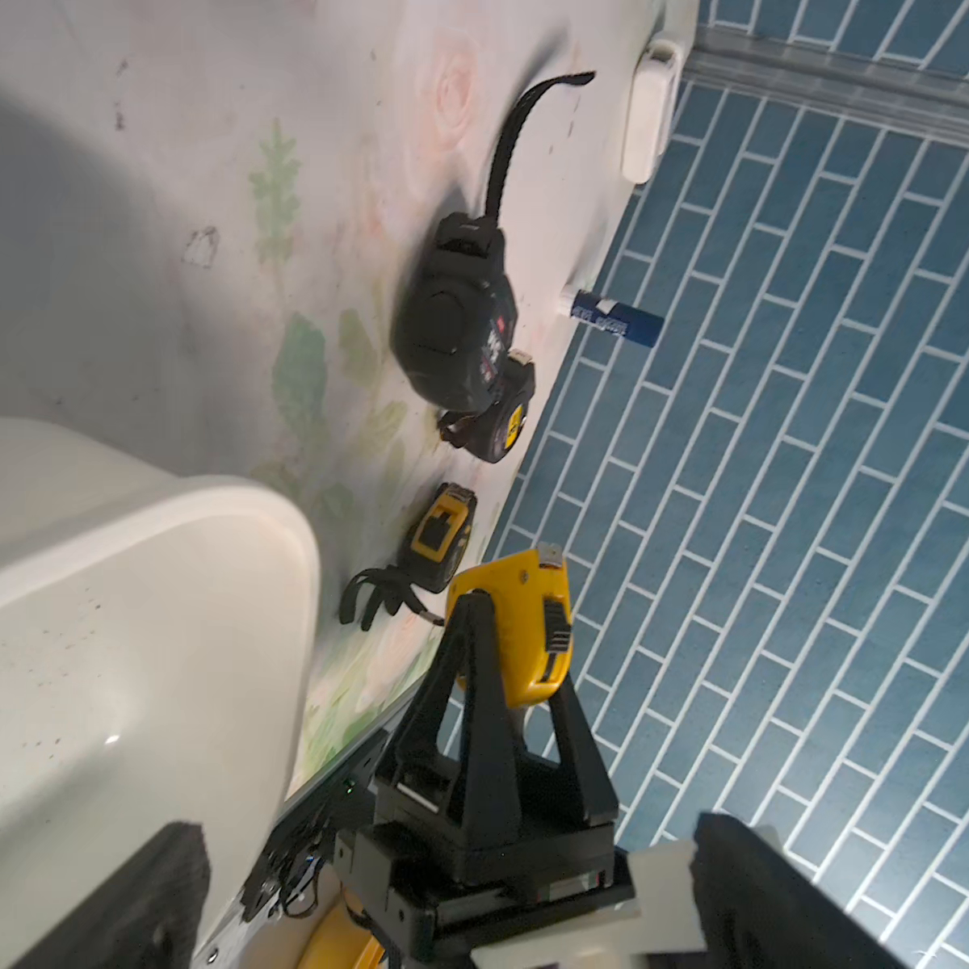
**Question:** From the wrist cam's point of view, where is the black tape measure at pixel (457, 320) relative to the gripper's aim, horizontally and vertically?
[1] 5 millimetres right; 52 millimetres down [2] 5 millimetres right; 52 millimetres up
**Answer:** 2

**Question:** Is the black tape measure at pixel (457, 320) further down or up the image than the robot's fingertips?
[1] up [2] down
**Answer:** 1

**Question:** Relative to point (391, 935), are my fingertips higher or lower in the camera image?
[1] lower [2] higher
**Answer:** 2

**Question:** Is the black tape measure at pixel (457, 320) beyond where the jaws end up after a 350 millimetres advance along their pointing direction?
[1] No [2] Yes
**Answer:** 1

